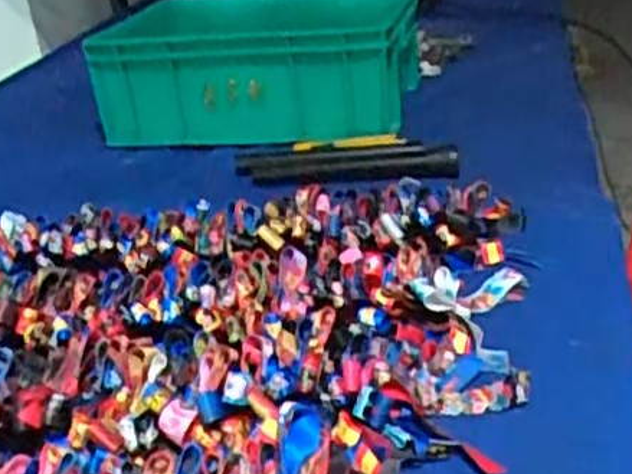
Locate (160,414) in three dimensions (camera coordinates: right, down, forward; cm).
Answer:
(-10.1, 11.6, 55.2)

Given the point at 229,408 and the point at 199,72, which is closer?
the point at 229,408

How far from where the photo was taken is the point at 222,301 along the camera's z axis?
2.351 feet

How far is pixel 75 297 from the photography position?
0.72 metres

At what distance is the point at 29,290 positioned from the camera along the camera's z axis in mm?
750

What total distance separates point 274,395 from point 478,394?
147 mm

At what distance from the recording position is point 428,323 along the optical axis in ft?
2.17

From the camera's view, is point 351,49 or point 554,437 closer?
point 554,437

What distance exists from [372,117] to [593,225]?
37.5 centimetres

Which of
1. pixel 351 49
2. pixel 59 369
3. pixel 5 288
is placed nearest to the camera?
pixel 59 369

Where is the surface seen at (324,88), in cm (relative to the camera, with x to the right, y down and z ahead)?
(1.1, -18.2, 104.0)

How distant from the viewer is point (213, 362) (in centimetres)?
60.8

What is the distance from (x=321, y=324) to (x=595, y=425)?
20.1cm

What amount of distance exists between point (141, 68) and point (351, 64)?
0.859ft

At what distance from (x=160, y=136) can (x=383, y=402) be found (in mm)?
634

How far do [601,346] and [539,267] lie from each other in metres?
0.12

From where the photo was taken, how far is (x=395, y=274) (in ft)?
2.35

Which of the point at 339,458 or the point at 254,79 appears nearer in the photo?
the point at 339,458

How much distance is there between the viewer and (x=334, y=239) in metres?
0.76

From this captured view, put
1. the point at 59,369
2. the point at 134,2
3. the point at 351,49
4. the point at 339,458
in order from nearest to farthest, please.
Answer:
the point at 339,458 < the point at 59,369 < the point at 351,49 < the point at 134,2

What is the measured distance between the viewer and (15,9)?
2.15 m

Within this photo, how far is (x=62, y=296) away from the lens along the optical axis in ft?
2.43

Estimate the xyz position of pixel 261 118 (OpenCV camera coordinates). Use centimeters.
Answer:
(-6.9, -14.8, 106.0)
